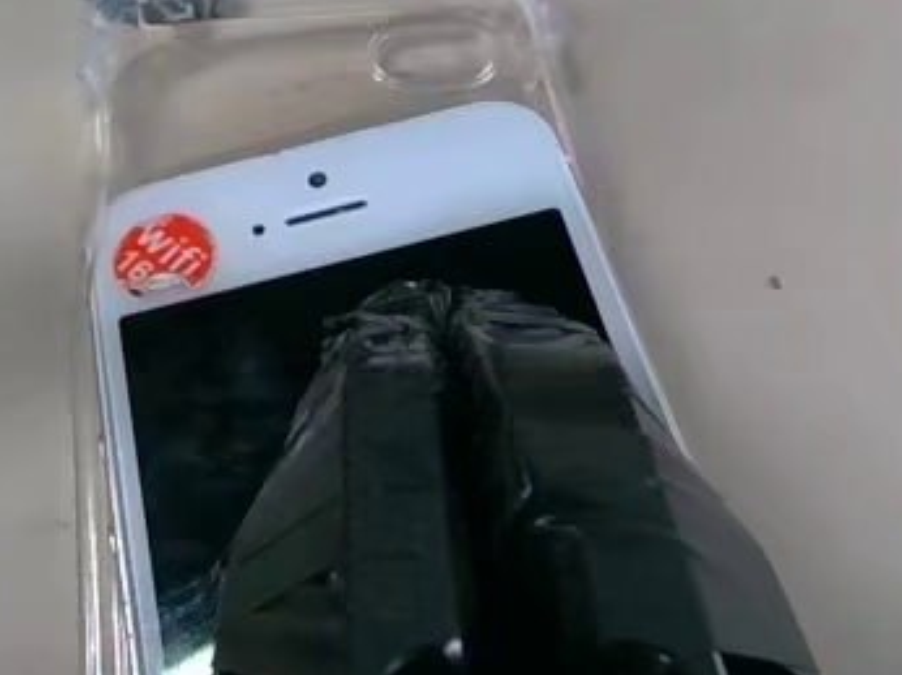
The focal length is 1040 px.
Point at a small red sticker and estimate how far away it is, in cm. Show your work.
Location: (170, 248)
Opposite edges: (114, 257), (216, 246)
Apparent size = sqrt((216 - 114)^2 + (257 - 246)^2) = 103 px
True size ≈ 1.1 cm
Depth = focal length * true size / apparent size = 1040 * 1.1 / 103 = 11.1 cm
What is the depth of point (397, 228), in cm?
11.5
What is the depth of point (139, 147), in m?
0.13
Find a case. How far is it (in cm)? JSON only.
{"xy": [204, 76], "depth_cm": 12.9}
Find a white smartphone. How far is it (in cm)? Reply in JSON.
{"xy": [228, 261], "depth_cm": 11.4}
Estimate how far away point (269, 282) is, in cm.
11.3
